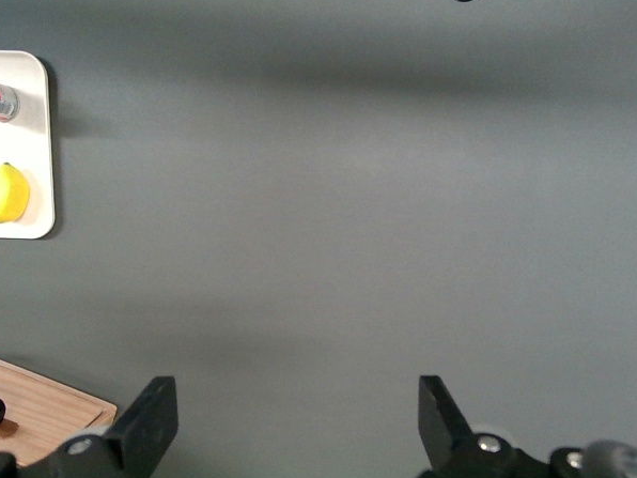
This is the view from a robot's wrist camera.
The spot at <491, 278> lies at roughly 621mm from the camera.
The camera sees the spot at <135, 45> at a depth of 568mm.
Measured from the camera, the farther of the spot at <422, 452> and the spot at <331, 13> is the spot at <422, 452>.
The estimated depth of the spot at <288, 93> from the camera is 579mm.
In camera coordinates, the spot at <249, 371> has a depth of 637mm.
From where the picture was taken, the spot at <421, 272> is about 620mm away.
